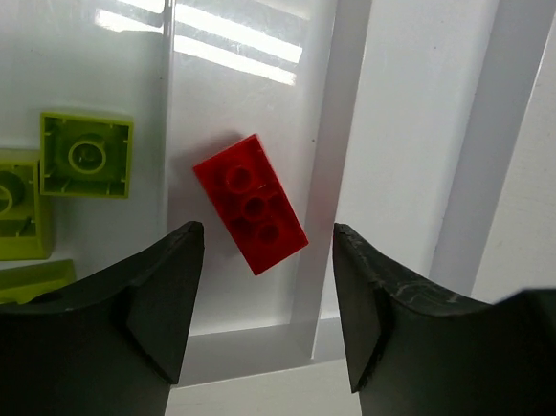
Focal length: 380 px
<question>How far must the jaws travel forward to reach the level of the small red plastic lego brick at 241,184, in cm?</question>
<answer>Looks like 2.8 cm.</answer>
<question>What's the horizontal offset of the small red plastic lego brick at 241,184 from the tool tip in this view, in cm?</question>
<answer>Maybe 1.2 cm left.</answer>
